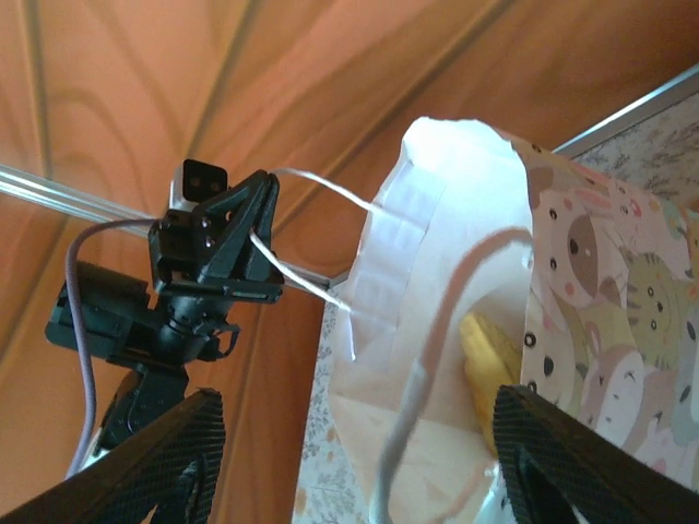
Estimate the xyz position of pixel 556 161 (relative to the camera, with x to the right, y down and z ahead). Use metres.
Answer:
(0.092, -0.047, 0.190)

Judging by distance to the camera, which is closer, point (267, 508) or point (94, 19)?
point (94, 19)

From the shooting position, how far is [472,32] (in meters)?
0.433

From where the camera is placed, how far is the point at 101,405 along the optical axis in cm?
73.9

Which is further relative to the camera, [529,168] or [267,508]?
[267,508]

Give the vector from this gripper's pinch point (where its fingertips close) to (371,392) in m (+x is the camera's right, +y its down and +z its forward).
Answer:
(0.012, 0.051, 0.185)

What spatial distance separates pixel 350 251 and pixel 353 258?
0.027m

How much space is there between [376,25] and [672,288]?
0.378 m

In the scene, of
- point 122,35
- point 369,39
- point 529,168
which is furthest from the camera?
point 122,35

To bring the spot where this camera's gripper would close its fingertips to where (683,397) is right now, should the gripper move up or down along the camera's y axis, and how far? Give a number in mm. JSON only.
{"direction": "down", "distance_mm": 29}

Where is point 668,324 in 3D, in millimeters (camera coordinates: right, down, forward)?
(145, 27, 192)

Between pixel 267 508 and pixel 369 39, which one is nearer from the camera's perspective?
pixel 369 39

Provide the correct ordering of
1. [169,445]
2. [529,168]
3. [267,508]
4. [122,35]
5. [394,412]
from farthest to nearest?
[267,508] > [122,35] > [394,412] > [529,168] > [169,445]

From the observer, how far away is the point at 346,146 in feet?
2.005

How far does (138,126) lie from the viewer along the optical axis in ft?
2.039

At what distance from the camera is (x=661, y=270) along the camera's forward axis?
197 millimetres

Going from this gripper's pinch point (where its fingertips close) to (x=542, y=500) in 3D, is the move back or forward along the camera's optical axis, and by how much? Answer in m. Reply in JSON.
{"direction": "back", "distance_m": 0.032}

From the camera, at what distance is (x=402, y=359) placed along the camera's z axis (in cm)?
29.7

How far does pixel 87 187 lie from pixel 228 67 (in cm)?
44.8

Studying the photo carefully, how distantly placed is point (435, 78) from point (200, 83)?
293 mm

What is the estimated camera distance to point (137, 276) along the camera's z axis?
836 mm

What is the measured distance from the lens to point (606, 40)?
0.420 meters

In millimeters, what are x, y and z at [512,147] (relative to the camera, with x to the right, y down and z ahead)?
(71, -52, 185)

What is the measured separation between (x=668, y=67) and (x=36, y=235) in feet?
3.171

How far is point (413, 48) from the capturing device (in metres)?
0.460

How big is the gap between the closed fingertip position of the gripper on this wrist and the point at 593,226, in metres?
0.142

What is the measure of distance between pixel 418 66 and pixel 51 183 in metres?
0.714
